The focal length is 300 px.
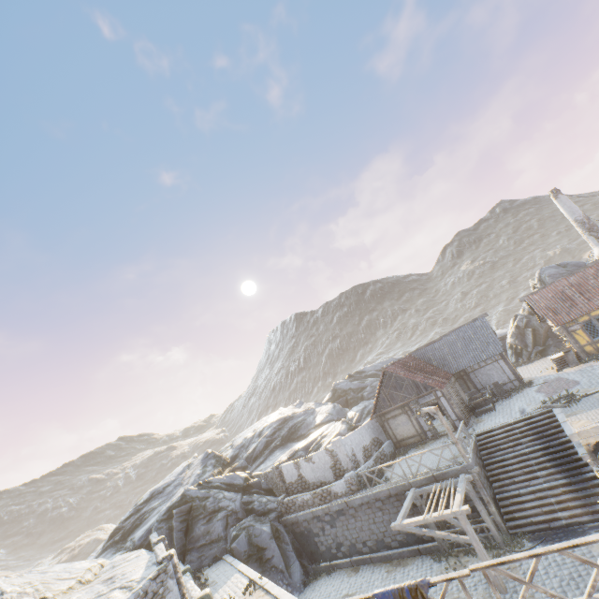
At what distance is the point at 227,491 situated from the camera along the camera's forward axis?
76.9ft

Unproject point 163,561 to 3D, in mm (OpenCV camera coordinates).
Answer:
(-5861, 11259, 12891)

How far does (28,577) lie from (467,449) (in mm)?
29655

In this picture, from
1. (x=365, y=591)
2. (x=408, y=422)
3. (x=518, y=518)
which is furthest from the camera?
(x=408, y=422)

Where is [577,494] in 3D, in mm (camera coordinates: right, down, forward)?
(12413, 8699, 13352)

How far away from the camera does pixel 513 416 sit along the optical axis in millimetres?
18234

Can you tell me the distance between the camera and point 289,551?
19594mm

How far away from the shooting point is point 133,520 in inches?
1071

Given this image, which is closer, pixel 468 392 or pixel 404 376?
pixel 404 376

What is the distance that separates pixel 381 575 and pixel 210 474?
679 inches

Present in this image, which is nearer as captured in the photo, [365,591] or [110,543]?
[365,591]

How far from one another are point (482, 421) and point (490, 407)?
4.94 feet

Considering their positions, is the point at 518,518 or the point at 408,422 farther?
the point at 408,422

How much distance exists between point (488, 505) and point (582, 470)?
14.8 ft

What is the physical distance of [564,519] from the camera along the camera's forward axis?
1316 cm

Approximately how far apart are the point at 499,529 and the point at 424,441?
7780 mm

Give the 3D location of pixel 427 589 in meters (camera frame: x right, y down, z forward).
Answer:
(3.09, 7.01, 7.25)

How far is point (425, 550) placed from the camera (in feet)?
51.6

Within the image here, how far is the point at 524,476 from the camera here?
15250mm

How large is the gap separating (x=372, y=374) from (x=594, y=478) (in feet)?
99.4

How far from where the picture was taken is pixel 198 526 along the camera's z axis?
21281mm

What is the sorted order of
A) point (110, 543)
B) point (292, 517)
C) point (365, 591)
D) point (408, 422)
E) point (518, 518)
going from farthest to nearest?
point (110, 543) > point (408, 422) > point (292, 517) > point (365, 591) > point (518, 518)

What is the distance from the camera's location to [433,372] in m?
24.1
